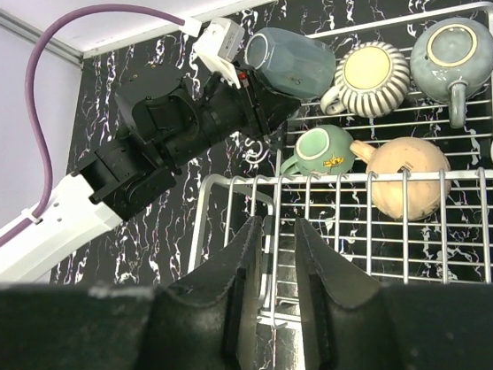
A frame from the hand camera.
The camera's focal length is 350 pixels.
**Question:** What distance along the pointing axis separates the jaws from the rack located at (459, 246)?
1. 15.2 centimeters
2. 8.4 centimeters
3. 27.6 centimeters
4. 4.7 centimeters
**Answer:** 1

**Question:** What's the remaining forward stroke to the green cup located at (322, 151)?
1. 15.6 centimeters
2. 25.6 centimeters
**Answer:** 2

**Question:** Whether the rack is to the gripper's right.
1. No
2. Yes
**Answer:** 2

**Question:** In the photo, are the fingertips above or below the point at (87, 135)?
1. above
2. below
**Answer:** 2

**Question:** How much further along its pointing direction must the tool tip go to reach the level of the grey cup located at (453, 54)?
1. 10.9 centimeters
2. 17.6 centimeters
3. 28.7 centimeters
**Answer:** 3

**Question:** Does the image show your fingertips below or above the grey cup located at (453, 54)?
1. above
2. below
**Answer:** 2

